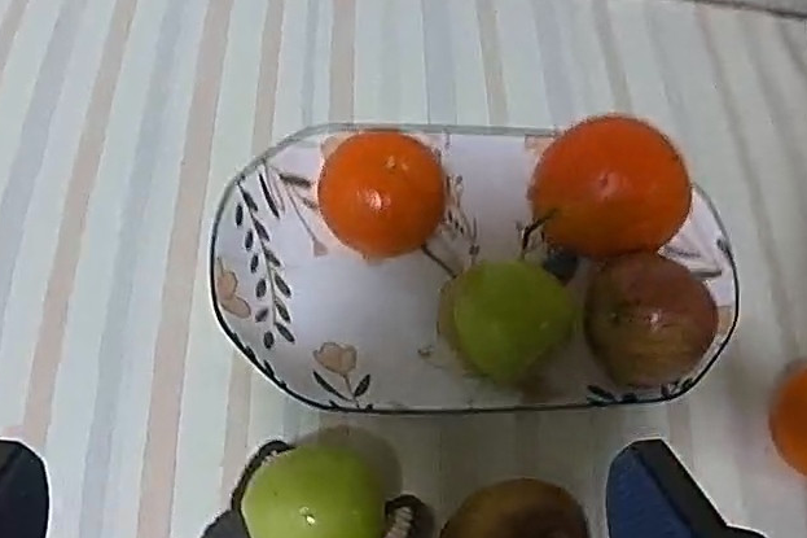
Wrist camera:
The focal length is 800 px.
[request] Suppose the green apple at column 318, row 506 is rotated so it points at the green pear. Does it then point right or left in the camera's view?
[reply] Right.
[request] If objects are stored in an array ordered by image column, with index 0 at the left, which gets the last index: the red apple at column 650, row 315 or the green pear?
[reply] The red apple.
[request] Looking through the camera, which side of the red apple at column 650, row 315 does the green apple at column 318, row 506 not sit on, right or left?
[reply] Right.
